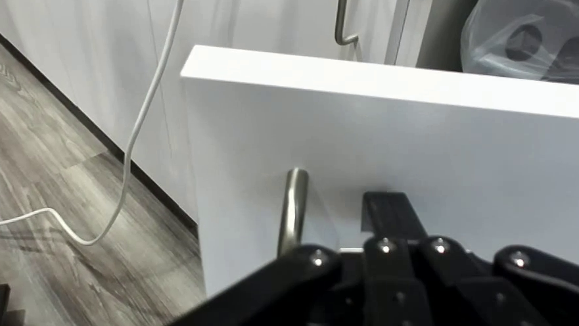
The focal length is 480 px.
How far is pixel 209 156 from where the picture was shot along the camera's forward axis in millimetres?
171

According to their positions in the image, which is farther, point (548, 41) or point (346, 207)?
point (548, 41)

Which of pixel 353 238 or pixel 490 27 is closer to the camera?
pixel 353 238

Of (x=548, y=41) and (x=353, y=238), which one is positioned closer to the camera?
(x=353, y=238)

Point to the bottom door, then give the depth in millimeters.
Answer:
(530, 183), 158 millimeters

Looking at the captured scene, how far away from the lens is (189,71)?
15.2cm

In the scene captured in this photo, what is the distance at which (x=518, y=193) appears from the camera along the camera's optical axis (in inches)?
6.34

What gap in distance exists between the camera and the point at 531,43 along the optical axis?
0.400 metres

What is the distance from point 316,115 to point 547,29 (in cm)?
32.3

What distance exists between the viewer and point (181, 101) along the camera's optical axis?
2.627ft

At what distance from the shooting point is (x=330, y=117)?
154 mm

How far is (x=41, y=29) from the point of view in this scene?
1.169 meters

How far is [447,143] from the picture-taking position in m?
0.154

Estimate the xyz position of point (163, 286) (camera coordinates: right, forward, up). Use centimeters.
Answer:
(-27.0, 103.9, -26.6)

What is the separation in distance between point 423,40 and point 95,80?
82.6cm

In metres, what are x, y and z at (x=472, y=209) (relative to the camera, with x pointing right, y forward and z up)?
(0.064, 0.168, -0.016)

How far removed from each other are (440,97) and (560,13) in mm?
302

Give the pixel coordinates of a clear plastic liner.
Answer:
(502, 26)

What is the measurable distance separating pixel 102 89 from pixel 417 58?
0.804m
